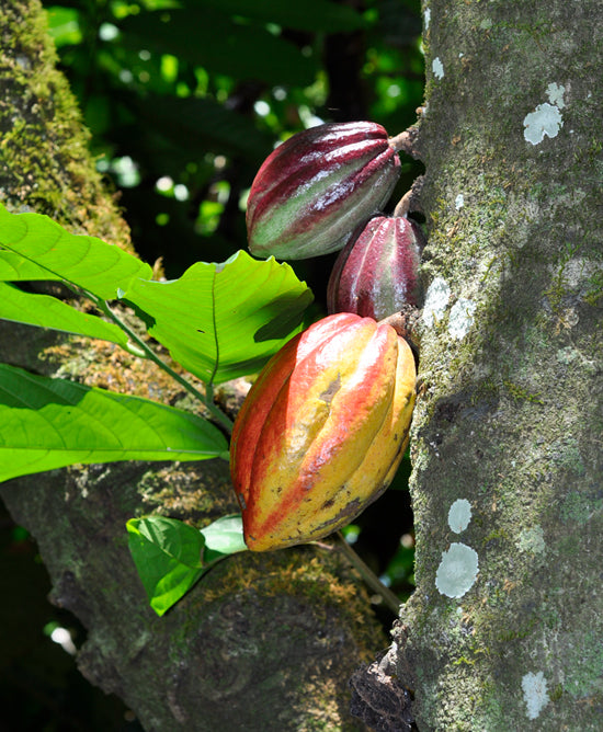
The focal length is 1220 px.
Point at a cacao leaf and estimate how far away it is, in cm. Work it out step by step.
Position in the image: (223, 315)
Endpoints: (148, 321), (310, 301)
Size in the image = sqrt((310 - 148)^2 + (321 - 301)^2) = 163 px
Physical size ≈ 11.4 cm
Distance = focal length * physical size / size in the image = 1220 * 11.4 / 163 = 85.3 cm
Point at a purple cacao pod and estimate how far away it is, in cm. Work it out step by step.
Position in the image: (319, 190)
Endpoints: (249, 246), (387, 136)
Size in the image = sqrt((387 - 249)^2 + (246 - 136)^2) = 176 px
Physical size ≈ 12.8 cm
Distance = focal length * physical size / size in the image = 1220 * 12.8 / 176 = 88.7 cm
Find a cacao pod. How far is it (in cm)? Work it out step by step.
Position in the image: (322, 431)
Endpoints: (257, 549), (379, 323)
Size in the image = sqrt((379 - 257)^2 + (549 - 323)^2) = 257 px
Physical size ≈ 16.7 cm
Distance = focal length * physical size / size in the image = 1220 * 16.7 / 257 = 79.3 cm
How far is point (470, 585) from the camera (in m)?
0.712
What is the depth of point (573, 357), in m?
0.717
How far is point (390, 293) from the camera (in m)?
0.844
